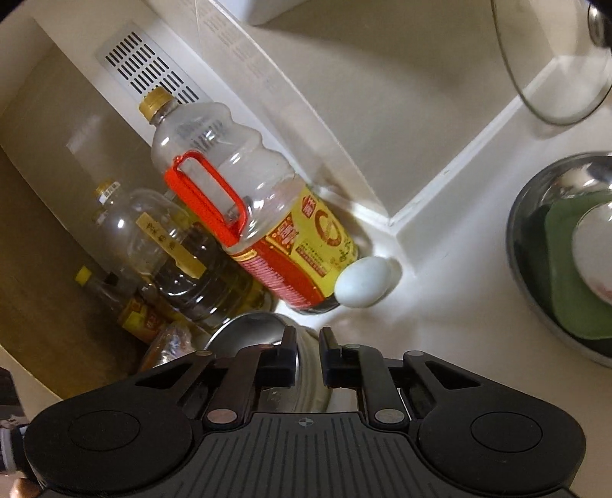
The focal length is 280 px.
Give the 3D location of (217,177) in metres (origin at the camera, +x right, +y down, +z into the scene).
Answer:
(-0.077, -0.078, 0.238)

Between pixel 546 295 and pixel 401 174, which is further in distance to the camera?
pixel 401 174

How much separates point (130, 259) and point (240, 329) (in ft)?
0.674

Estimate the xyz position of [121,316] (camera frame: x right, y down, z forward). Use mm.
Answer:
(-327, 90, 429)

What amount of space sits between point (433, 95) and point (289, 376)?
267 millimetres

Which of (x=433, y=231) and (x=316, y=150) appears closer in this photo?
(x=433, y=231)

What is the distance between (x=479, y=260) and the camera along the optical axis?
228 mm

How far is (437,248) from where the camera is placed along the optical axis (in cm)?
26.5

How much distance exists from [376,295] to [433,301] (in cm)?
5.7

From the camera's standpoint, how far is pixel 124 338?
1.494 feet

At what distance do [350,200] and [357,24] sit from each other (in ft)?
0.659

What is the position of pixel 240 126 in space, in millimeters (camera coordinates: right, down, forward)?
(-62, -133, 249)

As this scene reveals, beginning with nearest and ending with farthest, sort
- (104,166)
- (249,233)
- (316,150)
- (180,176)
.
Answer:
(180,176) → (249,233) → (316,150) → (104,166)

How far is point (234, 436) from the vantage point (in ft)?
0.165

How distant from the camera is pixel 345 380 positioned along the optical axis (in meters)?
0.094

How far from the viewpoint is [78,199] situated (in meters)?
0.444

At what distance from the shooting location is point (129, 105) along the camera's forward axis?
1.046 feet

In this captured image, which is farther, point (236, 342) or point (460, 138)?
point (460, 138)

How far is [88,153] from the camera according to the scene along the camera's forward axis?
0.414 m

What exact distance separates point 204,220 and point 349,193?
0.520 feet

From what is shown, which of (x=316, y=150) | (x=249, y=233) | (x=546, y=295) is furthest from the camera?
(x=316, y=150)

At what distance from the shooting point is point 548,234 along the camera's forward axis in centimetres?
17.1

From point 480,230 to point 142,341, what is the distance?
54.8 centimetres
